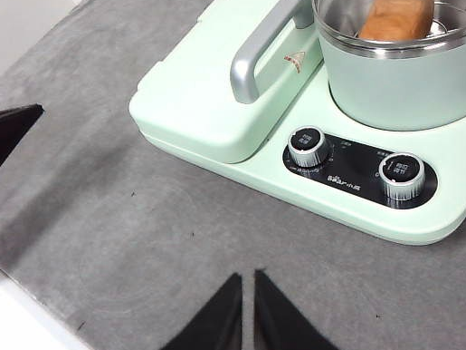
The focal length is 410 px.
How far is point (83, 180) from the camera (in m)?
0.54
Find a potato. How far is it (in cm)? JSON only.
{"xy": [394, 14], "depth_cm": 31.9}
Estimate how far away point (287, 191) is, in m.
0.37
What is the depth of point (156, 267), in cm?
42.6
